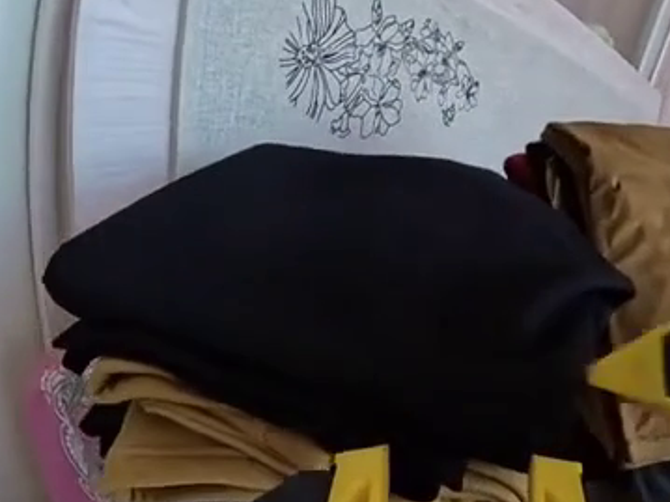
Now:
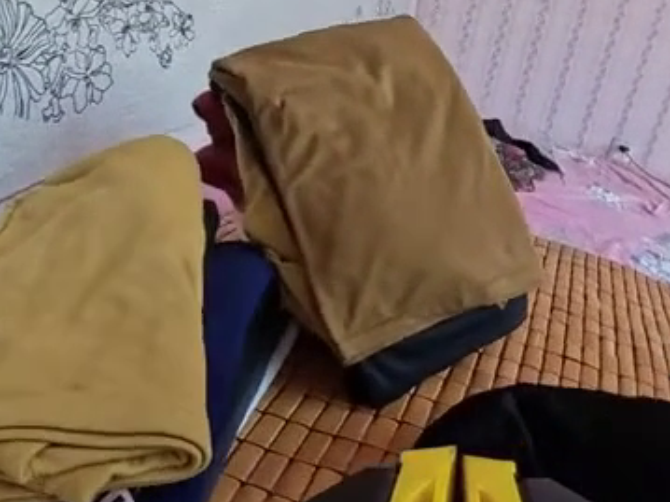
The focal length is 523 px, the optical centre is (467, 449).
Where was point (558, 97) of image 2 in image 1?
out of view
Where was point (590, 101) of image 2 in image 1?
out of view
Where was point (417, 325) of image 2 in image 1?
out of view
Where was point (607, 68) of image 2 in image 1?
out of view
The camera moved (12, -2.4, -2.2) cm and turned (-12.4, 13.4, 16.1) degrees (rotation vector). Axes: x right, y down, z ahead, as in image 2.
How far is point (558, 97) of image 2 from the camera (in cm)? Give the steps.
Match in image 1: out of view, so can't triangulate
Estimated depth ~ 171.1 cm
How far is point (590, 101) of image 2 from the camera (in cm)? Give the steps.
Match in image 1: out of view, so can't triangulate
Estimated depth ~ 169.7 cm
